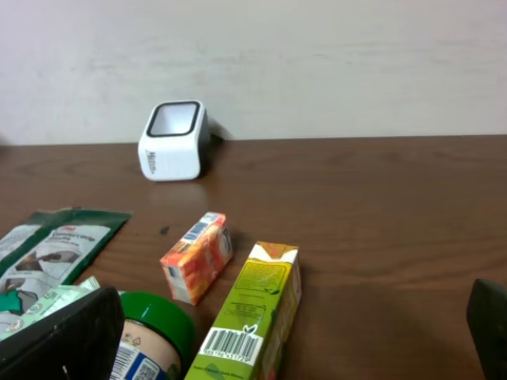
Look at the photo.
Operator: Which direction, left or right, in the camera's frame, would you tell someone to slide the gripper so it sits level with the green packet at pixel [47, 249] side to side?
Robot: left
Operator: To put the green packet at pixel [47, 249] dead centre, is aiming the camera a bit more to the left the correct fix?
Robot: yes
